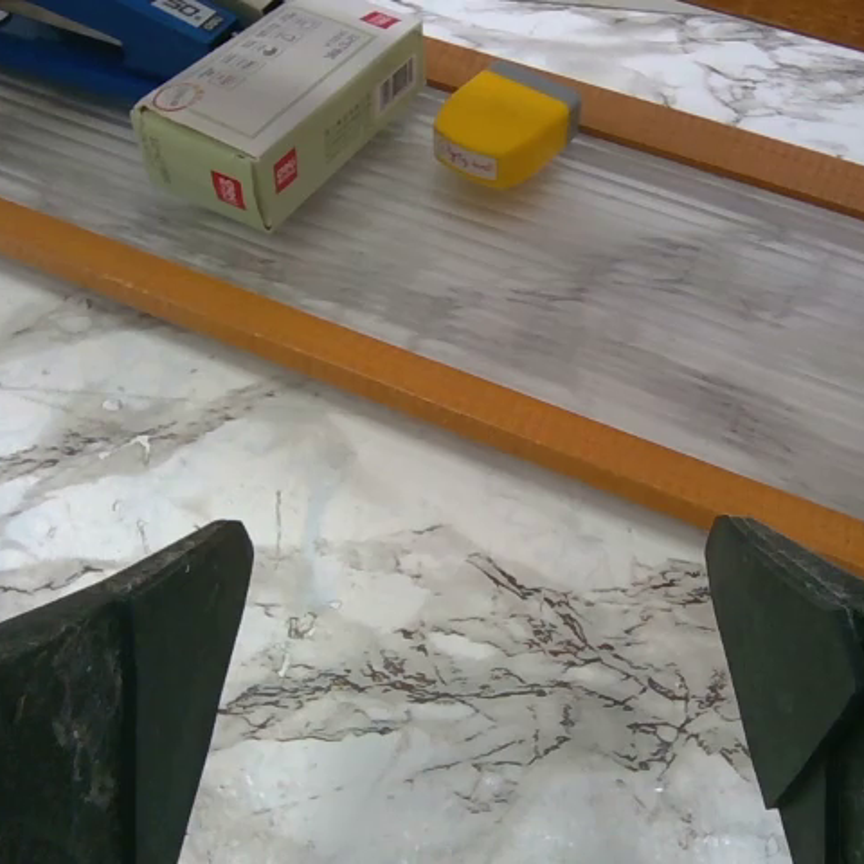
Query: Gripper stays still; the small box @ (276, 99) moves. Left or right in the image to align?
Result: Right.
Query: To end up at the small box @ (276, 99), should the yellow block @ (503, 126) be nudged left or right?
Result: Left.
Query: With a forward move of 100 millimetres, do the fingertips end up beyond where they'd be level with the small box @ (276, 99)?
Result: No.
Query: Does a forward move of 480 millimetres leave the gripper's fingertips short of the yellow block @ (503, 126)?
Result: No.
